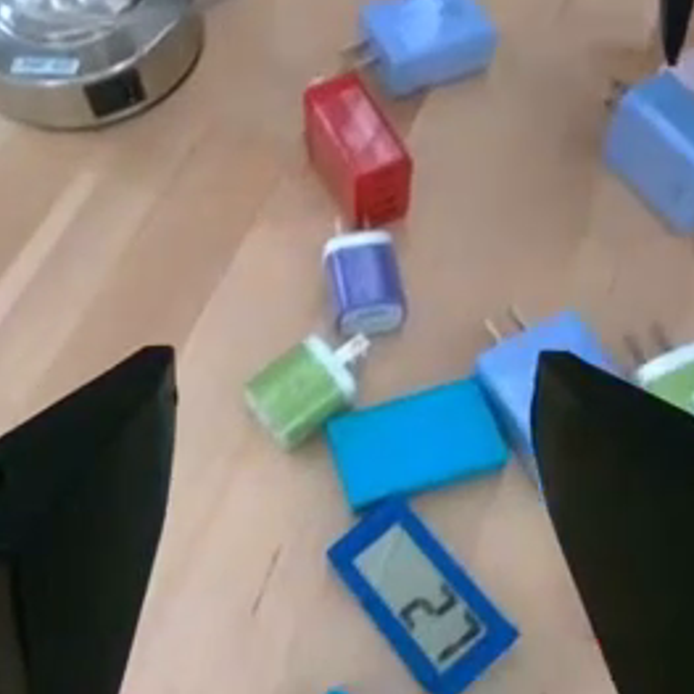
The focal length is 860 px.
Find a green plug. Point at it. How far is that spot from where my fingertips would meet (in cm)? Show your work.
Where the fingertips would meet: pixel (351, 384), depth: about 11.0 cm
Green plug: pixel (304, 389), depth: about 32.4 cm
Forward = object depth - fingertip depth = 32.4 - 11.0 = 21.4 cm
Right of the fingertips: about 0.2 cm
Down from the fingertips: about 3.9 cm
Total distance = sqrt(forward^2 + right^2 + down^2) = sqrt(21.4^2 + 0.2^2 + 3.9^2) = 21.8 cm
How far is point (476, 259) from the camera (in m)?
0.382
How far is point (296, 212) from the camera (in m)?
0.402
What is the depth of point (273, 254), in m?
0.390
